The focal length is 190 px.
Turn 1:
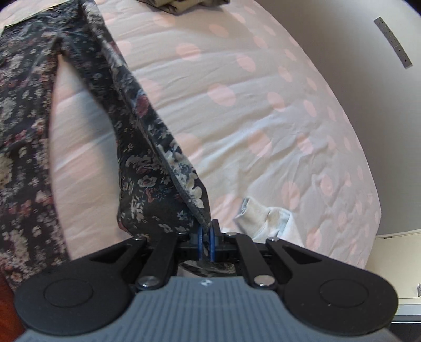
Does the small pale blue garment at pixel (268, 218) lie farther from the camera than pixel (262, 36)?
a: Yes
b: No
b
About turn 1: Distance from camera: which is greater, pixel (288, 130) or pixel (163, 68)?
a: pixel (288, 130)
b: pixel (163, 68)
a
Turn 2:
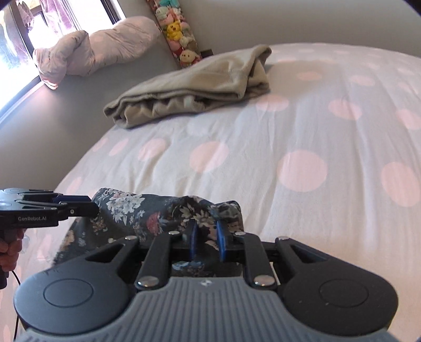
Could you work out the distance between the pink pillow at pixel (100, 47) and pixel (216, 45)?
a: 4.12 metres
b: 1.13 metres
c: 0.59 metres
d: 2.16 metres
b
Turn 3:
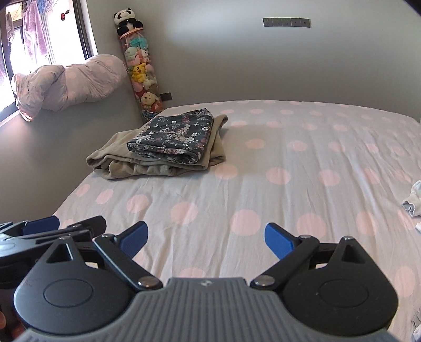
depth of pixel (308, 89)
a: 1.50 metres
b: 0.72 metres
a
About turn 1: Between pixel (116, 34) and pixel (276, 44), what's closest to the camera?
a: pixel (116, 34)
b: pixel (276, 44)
a
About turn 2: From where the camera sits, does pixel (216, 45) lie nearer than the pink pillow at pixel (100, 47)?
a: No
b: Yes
a
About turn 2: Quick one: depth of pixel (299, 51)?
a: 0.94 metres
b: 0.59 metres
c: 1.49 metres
b
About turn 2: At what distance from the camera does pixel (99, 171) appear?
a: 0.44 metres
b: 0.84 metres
a
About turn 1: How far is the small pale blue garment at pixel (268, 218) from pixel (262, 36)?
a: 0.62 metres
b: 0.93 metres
a
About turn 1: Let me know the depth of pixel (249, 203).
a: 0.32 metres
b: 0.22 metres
a
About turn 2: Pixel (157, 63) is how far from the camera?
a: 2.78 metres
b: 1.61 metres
b
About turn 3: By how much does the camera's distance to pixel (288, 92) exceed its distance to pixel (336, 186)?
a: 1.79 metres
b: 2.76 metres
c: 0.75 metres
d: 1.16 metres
d
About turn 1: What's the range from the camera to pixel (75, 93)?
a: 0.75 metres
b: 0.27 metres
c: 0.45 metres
b
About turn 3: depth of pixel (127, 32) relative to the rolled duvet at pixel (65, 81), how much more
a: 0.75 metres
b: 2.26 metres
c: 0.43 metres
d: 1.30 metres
c
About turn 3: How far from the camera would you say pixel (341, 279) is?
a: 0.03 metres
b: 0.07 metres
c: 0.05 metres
c
